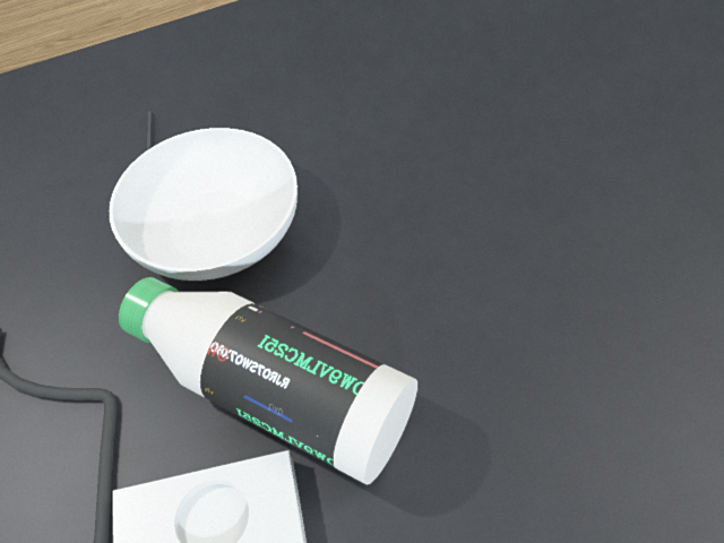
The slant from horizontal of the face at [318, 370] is 2°.
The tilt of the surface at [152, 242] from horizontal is 31°.
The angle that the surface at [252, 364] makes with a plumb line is 68°.
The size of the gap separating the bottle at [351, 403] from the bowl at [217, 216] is 0.6 cm.
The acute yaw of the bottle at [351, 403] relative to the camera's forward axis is 56°.
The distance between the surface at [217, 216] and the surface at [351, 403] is 17.0 cm.
